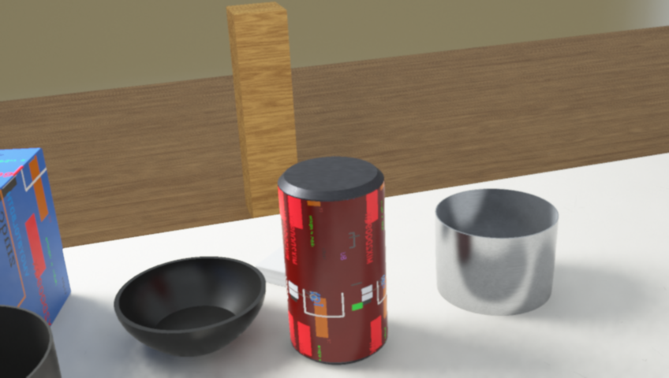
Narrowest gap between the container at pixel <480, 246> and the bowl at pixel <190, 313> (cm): 12.6
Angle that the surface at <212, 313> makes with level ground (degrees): 0
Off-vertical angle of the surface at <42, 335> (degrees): 1
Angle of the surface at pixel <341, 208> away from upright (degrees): 0
